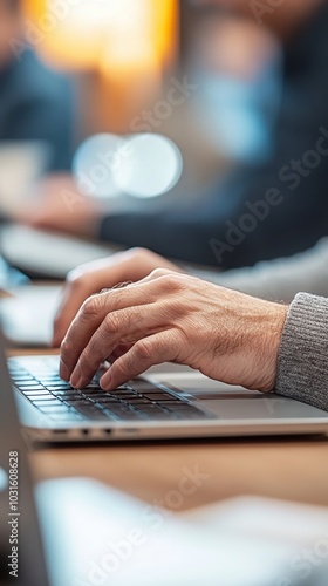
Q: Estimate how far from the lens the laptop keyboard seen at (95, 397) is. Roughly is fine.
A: 97cm
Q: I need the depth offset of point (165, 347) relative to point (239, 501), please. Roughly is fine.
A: 18cm
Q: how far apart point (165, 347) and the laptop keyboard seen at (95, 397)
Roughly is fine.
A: 6cm
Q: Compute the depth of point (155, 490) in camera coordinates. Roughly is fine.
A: 82cm
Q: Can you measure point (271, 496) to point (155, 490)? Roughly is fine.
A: 6cm
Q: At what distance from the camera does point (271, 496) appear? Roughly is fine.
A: 81cm
